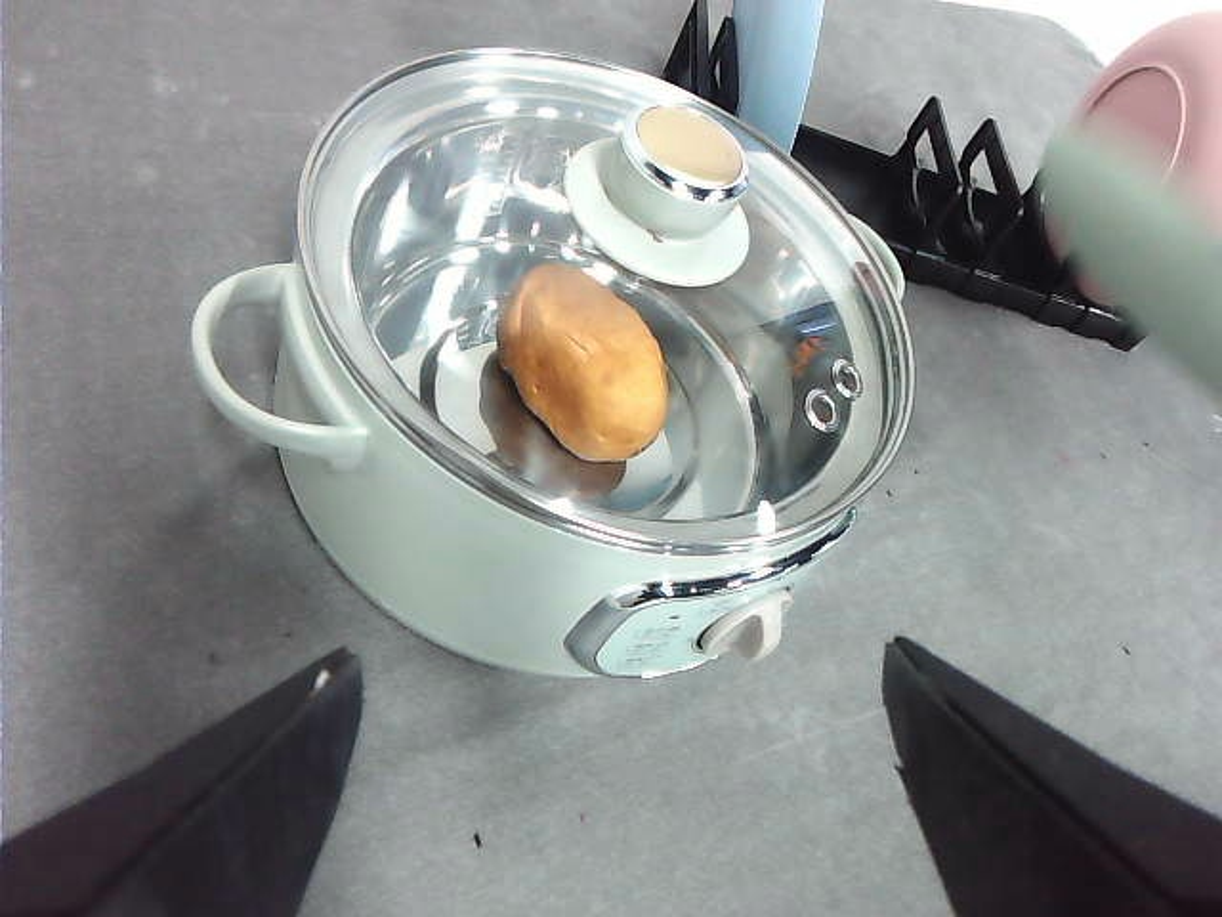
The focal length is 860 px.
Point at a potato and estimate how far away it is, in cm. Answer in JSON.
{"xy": [583, 362], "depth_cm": 35.4}
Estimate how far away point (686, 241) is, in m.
0.297
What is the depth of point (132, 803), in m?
0.083
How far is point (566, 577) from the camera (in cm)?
28.2
